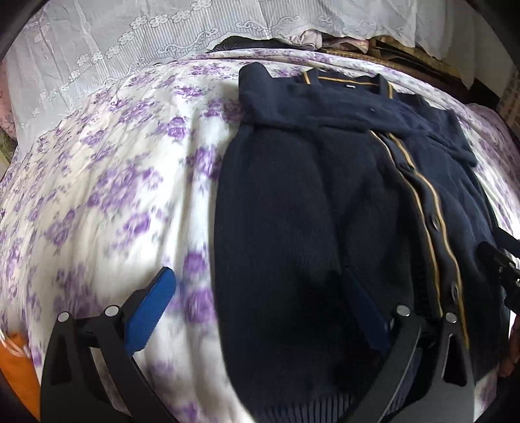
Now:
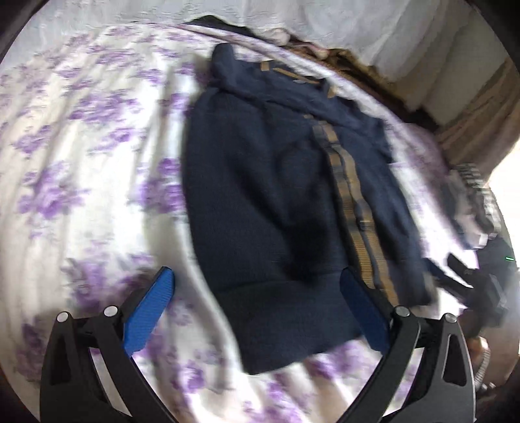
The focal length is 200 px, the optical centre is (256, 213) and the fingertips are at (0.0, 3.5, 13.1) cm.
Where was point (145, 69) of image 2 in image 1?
[165, 121]
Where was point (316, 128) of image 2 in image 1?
[382, 149]
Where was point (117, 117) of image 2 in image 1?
[131, 199]
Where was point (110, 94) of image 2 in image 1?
[126, 166]
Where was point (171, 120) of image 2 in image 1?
[196, 189]
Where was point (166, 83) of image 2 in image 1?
[192, 132]
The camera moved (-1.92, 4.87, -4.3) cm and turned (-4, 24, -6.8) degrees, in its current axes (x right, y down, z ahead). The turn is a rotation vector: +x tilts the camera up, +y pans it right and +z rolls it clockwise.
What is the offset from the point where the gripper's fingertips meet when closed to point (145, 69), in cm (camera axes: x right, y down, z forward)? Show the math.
In image 1: (165, 121)
Lens distortion: too large to triangulate
Estimated depth ~ 17.9 cm
Right of the camera ~ -14.5 cm
Down from the camera ~ -18.8 cm
From the fingertips = (right, down, depth) - fingertips = (-14.5, -18.8, 17.9) - (0.0, 3.5, 13.1) = (-14.5, -22.3, 4.8) cm
Would closing now pinch that exact spot? no
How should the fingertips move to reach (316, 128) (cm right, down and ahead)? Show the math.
In image 1: (382, 149)
Lens distortion: too large to triangulate
Estimated depth ~ 23.8 cm
Right of the camera ~ 7.8 cm
Down from the camera ~ -11.2 cm
From the fingertips = (right, down, depth) - fingertips = (7.8, -11.2, 23.8) - (0.0, 3.5, 13.1) = (7.8, -14.7, 10.7) cm
Would closing now pinch that exact spot? no
